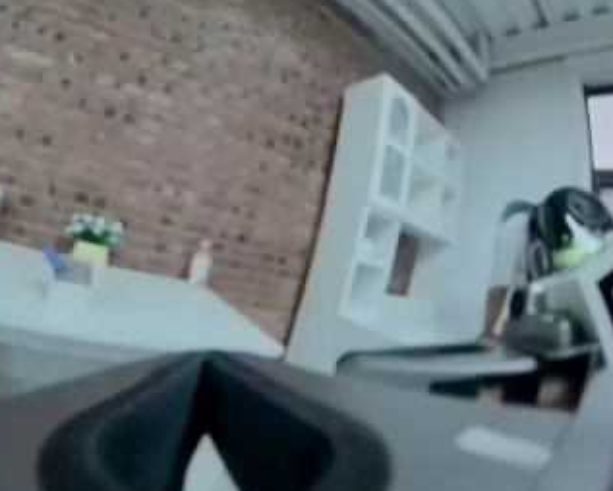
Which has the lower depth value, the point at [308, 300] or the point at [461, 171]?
the point at [308, 300]
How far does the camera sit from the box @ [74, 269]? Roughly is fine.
519 mm
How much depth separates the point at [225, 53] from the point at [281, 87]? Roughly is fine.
221 mm
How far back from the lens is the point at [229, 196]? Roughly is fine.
1199 mm
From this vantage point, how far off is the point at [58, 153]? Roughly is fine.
716 mm
